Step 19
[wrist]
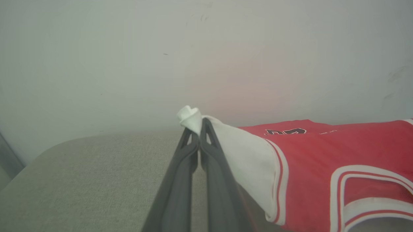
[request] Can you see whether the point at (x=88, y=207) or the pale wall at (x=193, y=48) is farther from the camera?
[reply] the pale wall at (x=193, y=48)
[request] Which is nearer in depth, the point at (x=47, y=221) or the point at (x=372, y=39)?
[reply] the point at (x=47, y=221)
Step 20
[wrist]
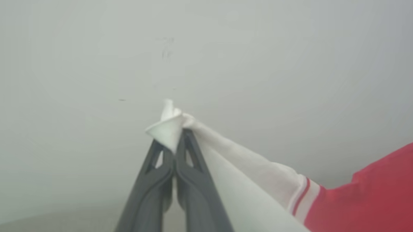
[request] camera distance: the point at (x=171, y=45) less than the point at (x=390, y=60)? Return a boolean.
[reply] true
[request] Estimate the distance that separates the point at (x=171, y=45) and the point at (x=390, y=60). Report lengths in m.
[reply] 0.52 metres
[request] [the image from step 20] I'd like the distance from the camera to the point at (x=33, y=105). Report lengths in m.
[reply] 0.52 metres
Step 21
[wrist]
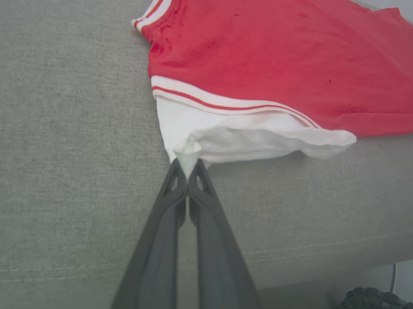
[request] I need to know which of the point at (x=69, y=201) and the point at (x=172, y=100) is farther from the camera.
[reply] the point at (x=172, y=100)
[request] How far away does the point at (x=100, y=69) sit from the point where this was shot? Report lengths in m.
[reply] 0.17 metres
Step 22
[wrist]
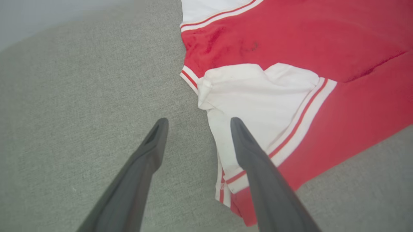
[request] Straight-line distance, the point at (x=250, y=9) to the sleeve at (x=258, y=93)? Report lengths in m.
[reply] 0.14 metres
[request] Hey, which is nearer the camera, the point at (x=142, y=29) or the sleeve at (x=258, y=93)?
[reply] the sleeve at (x=258, y=93)
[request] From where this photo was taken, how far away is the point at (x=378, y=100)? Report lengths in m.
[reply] 0.19 metres
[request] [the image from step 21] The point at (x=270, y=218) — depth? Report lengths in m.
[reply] 0.17 metres
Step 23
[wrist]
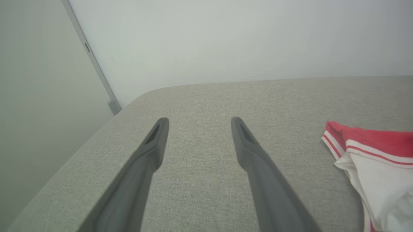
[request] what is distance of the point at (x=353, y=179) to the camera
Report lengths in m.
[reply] 0.17 metres
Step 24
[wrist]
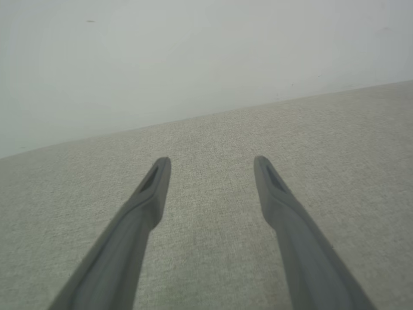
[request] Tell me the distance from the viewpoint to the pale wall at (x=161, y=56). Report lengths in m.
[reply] 0.44 metres
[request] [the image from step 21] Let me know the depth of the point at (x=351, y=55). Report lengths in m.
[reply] 0.27 metres
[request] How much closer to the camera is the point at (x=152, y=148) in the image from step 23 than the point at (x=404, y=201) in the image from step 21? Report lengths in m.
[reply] 0.14 metres
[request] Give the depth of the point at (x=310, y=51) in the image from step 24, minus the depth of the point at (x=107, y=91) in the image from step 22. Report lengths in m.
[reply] 0.26 metres
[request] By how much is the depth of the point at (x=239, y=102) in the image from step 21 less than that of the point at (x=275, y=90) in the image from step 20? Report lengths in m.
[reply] 0.41 metres
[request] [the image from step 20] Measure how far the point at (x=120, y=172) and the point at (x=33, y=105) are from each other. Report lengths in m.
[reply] 0.24 metres
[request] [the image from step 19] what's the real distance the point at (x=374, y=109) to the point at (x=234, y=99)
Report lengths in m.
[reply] 0.58 metres
